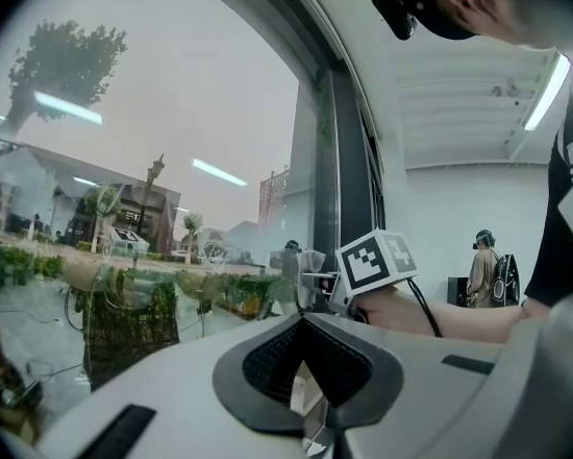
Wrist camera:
what's the real distance the surface at (154, 187) to the surface at (423, 163)
(Unit: mm) No need to be exact.
2961
what's the real distance the surface at (421, 234) to the surface at (276, 140)
(Unit: mm) No need to be exact.
2363
what's the real distance the surface at (303, 270) to the surface at (341, 170)
(Unit: mm) No need to be exact.
504
Find the distance between the surface at (303, 270) and the camera. (Unit: mm) No need to be exact.
300
From this vantage point, how far off is the surface at (423, 163) in mm? No need to be exact.
1818
